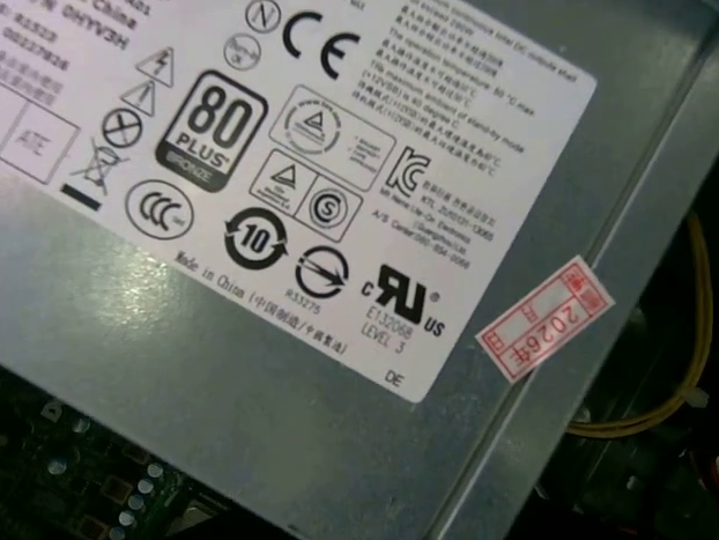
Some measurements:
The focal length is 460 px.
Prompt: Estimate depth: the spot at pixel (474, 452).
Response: 5 cm

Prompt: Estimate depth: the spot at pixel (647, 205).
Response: 5 cm

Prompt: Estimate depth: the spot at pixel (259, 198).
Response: 5 cm

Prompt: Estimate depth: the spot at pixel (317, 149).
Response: 5 cm

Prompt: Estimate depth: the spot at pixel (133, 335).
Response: 5 cm

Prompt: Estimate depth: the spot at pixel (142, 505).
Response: 18 cm

